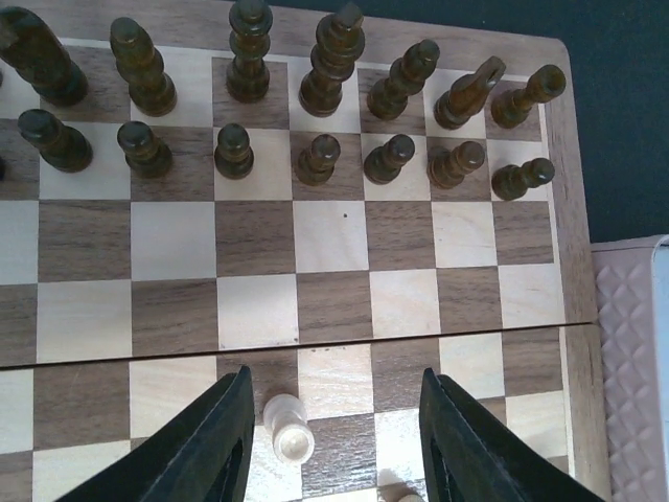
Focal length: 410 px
Could you work out the distance between the board at (189, 261) and the opposing chessmen at (64, 146)? A rough figure will do.
Answer:
About 6 cm.
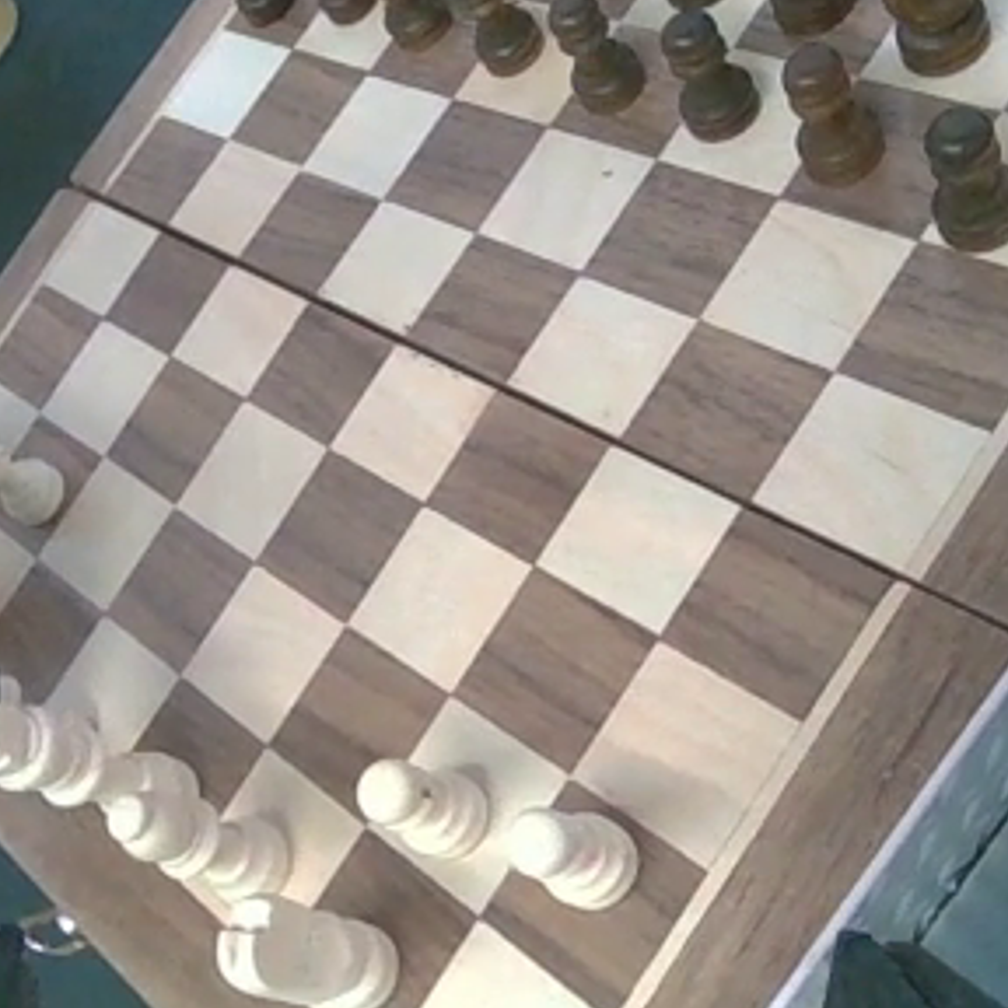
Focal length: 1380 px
Could you work out the distance between the board at (953, 414) and the light tan pawn at (302, 957)? A rough figure will do.
Answer:
About 14 cm.
